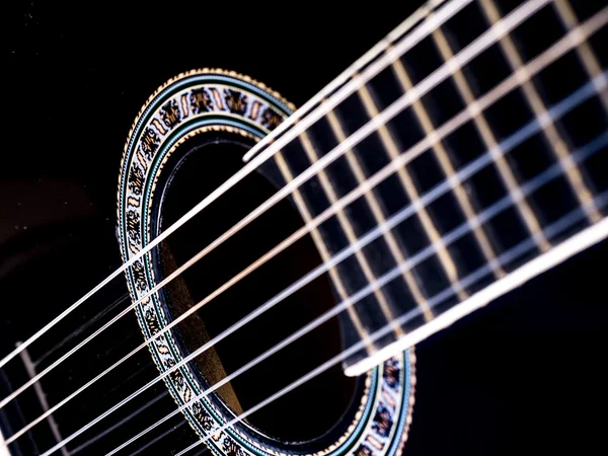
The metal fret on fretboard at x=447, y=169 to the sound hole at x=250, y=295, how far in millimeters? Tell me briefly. Roughly 89 millimetres.
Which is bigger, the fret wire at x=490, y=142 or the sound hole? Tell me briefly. The sound hole, by longest dimension.
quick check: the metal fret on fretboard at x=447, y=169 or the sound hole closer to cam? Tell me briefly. The metal fret on fretboard, I think.
